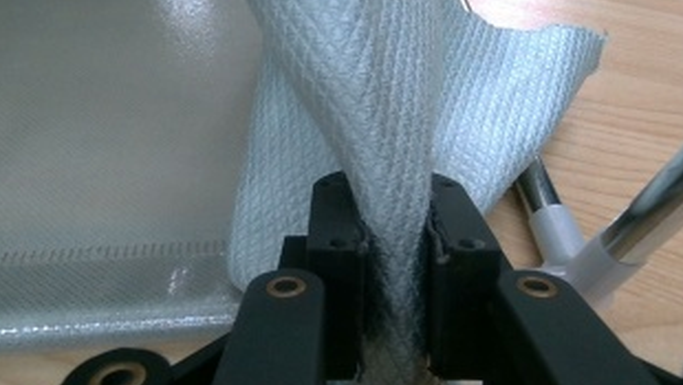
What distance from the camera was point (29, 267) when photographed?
11.9 cm

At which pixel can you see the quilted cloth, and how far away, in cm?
[375,89], 8.6 cm

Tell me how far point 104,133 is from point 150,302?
71 mm

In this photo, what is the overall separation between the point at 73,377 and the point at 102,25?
0.514ft

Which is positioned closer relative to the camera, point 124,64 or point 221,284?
point 221,284

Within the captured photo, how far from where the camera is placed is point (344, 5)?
8.4cm

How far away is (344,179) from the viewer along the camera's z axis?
99mm

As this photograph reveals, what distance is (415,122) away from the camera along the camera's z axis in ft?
0.297

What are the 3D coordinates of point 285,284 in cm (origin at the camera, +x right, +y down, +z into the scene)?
(-0.8, 1.4, 7.0)

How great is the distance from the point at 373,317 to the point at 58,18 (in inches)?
6.65

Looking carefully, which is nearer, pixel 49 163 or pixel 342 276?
pixel 342 276

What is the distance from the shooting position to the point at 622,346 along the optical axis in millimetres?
56

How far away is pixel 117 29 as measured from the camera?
6.90 inches

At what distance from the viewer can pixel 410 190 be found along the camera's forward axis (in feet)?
0.282

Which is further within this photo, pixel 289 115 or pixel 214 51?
pixel 214 51

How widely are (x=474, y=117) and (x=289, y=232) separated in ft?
0.188

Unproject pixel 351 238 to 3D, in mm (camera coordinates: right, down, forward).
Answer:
(2, 7, 77)

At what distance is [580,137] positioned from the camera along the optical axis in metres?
0.160
